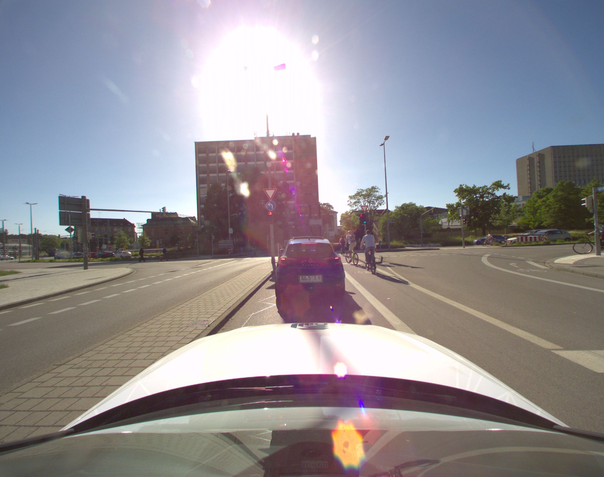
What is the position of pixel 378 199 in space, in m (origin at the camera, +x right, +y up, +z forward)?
(20.90, 10.79, 65.56)

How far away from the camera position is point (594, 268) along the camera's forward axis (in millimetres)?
8530

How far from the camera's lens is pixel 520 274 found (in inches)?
336

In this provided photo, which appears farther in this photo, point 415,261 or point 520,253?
point 520,253

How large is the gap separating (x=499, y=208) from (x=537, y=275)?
42.0 meters

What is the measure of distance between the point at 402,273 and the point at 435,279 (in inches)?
54.8

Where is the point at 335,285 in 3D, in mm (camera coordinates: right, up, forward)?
(672, -1093, 5184)

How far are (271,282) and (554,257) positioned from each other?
50.1 ft

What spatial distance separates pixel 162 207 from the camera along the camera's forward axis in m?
27.0

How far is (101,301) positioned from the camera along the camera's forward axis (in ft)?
21.6

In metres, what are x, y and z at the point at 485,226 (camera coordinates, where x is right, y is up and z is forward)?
(37.84, 2.19, 47.77)

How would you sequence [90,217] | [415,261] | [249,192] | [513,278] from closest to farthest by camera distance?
1. [513,278]
2. [415,261]
3. [90,217]
4. [249,192]

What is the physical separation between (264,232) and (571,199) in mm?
63146

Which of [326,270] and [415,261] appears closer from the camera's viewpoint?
[326,270]

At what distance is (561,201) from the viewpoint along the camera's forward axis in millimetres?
46749

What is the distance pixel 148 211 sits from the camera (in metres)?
24.9

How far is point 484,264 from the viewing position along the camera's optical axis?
11.5 meters

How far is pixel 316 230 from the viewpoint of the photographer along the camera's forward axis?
67.0 metres

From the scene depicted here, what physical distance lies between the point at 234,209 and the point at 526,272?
5009cm

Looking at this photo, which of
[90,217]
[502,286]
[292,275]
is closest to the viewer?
[292,275]

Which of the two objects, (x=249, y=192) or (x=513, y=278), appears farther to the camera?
(x=249, y=192)

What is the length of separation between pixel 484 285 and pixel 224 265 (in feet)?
44.6

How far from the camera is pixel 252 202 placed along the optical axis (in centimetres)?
5087
